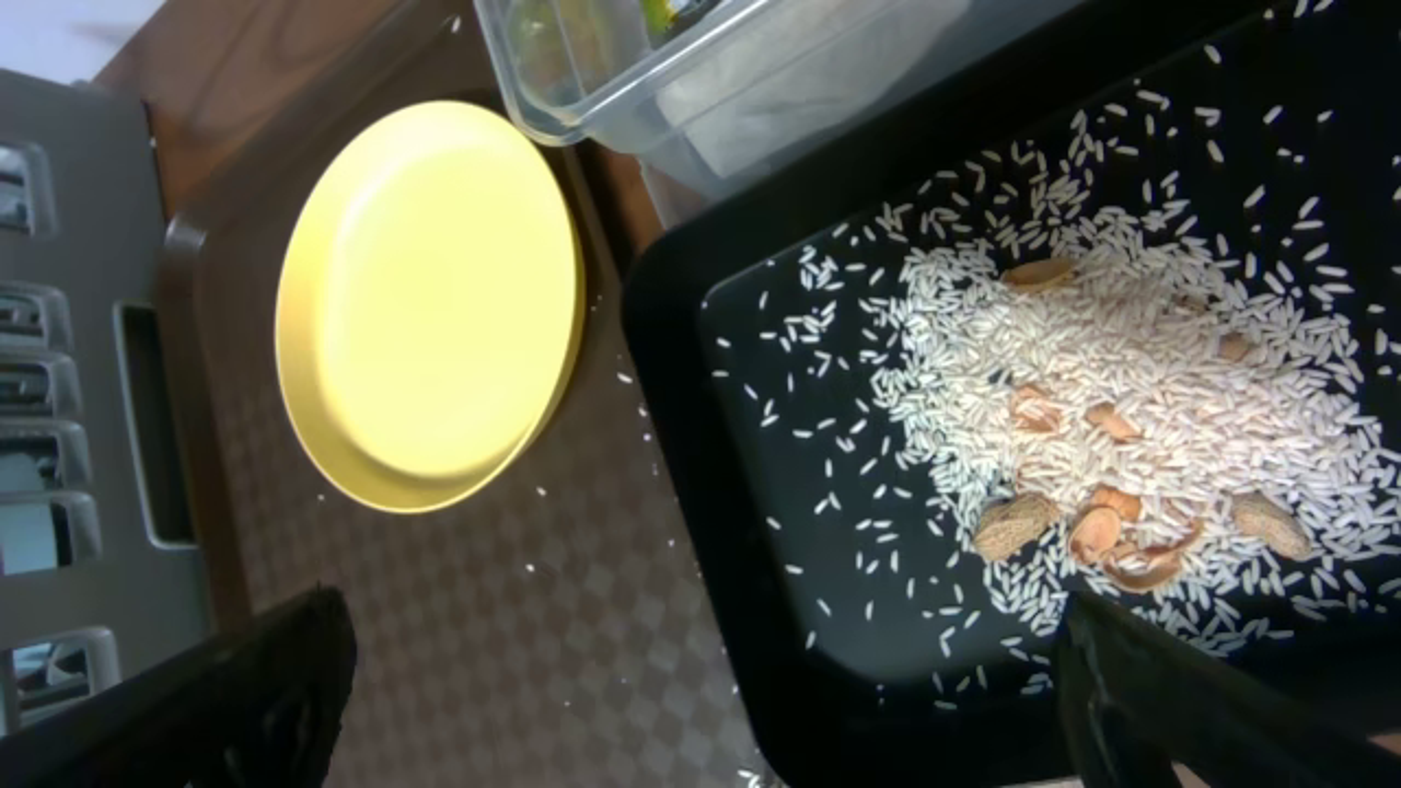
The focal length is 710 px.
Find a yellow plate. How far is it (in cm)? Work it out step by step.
Location: (430, 294)
Opposite edges: (429, 103), (429, 508)
Size in pixels = 508 - 103 = 405 px
Physical size ≈ 18.1 cm
Distance = focal length · physical size / size in pixels = 710 · 18.1 / 405 = 31.7 cm
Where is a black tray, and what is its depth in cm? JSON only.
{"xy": [854, 729], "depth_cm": 23.8}
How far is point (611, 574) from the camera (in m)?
0.284
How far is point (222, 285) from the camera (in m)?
0.413
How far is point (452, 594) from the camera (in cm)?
32.2
